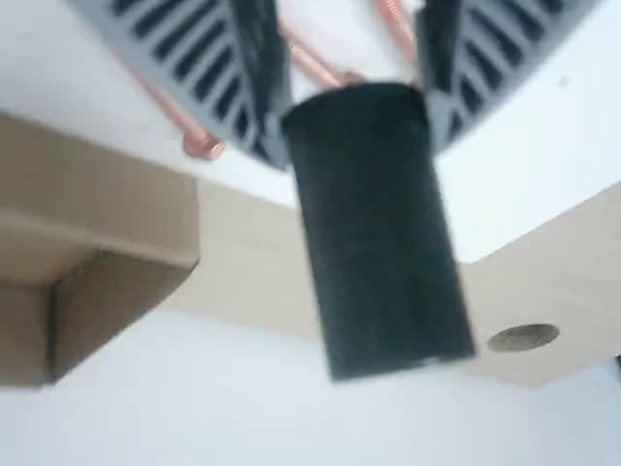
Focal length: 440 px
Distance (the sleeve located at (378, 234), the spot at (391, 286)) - 1 cm
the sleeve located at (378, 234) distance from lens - 9 cm
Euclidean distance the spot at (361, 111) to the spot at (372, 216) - 2 cm
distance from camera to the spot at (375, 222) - 9 cm
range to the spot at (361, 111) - 9 cm
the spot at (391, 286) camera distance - 9 cm
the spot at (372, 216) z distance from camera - 9 cm
